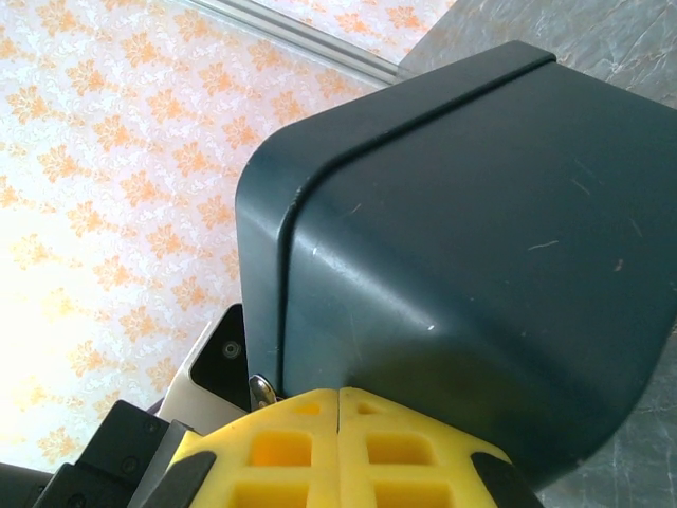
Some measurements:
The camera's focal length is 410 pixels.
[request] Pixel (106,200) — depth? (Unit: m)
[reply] 0.658 metres
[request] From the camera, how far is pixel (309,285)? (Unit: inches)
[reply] 3.4 inches
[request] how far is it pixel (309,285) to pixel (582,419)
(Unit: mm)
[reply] 53 millimetres
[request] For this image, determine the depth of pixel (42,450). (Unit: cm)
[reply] 65.1 centimetres
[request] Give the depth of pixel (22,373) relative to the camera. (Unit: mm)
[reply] 639 millimetres
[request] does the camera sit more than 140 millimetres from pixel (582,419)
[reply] no
